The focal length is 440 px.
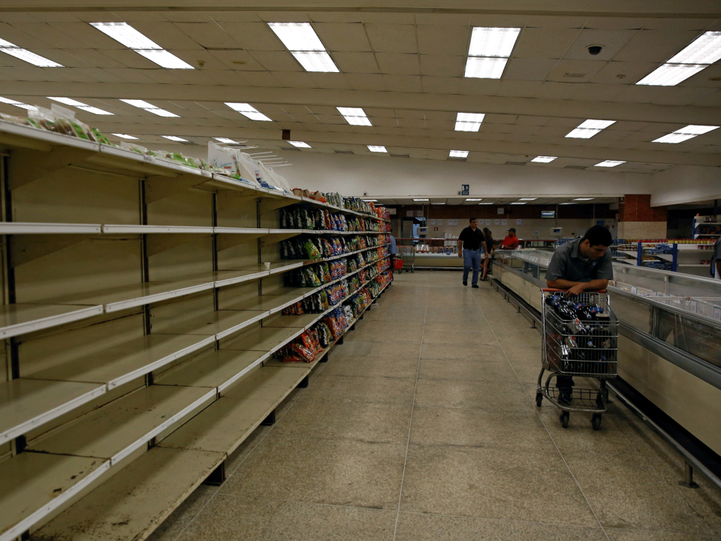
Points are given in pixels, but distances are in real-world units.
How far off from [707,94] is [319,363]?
6948 millimetres

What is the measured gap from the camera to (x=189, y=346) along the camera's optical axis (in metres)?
2.33

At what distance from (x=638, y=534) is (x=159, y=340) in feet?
8.38

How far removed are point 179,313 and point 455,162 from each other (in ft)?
41.1

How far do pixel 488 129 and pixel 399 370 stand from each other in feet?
22.9

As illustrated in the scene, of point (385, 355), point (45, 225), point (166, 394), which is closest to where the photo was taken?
point (45, 225)

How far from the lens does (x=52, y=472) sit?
171 centimetres

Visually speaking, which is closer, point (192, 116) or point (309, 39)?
point (309, 39)

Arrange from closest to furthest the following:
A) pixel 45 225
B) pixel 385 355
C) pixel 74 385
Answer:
pixel 45 225 < pixel 74 385 < pixel 385 355

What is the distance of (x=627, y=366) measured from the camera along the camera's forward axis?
3482 mm

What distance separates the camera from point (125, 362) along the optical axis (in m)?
2.05

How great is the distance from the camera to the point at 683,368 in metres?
2.64

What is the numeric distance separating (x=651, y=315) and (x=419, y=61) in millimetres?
4419

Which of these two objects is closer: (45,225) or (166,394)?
(45,225)

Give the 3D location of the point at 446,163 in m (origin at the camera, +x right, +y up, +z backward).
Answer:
(2.77, 3.45, -14.20)

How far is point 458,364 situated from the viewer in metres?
4.59

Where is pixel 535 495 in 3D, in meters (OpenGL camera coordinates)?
(0.91, -1.17, -2.30)

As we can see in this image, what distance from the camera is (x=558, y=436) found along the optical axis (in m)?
2.98

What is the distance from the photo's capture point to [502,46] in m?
5.42

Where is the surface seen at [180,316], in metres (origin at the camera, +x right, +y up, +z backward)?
(-1.21, -0.31, -2.95)

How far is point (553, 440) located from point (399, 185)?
39.5 feet

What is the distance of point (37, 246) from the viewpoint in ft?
5.93

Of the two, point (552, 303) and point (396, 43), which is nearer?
point (552, 303)
